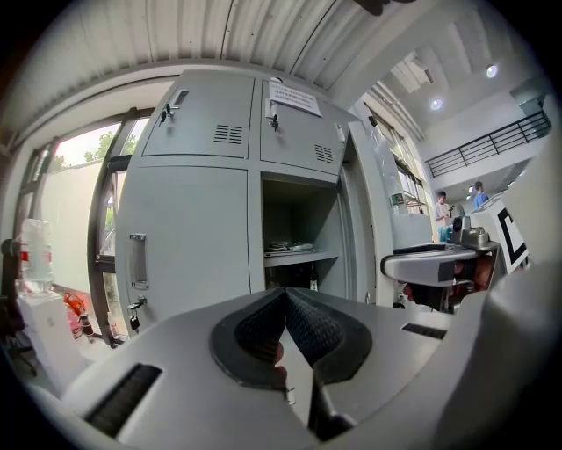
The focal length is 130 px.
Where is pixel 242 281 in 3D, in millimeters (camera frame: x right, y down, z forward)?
(-79, 113, 244)

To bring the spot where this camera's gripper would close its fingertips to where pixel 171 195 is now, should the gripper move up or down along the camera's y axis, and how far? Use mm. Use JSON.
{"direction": "up", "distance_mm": 111}

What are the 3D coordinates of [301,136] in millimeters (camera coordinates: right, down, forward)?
(59, -272, 365)

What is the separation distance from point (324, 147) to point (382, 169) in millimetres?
513

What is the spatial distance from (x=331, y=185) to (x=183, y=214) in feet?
1.290

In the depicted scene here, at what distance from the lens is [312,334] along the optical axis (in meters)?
0.065

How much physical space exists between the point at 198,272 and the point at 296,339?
8.55 inches

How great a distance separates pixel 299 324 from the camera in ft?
0.253

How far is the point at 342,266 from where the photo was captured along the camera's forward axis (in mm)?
391

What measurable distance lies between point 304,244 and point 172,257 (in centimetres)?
38.3

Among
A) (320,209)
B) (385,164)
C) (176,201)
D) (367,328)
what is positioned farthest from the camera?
(385,164)

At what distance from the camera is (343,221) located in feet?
1.240

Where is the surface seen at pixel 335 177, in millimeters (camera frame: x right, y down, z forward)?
(166, -145, 385)

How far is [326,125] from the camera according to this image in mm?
427

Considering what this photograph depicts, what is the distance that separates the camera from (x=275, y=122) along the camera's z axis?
1.003 feet

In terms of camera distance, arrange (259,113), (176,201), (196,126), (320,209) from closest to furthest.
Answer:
(176,201)
(196,126)
(259,113)
(320,209)

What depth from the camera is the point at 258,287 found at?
253 mm

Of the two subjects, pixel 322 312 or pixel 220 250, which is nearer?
pixel 322 312

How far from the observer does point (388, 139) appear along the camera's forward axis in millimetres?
2770

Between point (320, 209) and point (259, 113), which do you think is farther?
point (320, 209)

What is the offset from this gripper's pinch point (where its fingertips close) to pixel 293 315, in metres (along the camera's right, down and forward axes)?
(0.000, 0.013, -0.025)

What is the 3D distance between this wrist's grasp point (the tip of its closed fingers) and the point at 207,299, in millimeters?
205

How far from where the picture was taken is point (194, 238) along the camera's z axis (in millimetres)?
224

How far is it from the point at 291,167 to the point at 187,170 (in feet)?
0.814

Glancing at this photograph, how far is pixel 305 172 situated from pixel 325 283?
0.394 meters

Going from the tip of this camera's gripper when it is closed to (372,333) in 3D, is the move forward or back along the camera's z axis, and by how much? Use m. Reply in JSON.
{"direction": "back", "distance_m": 0.070}

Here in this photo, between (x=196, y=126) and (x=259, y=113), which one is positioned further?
(x=259, y=113)
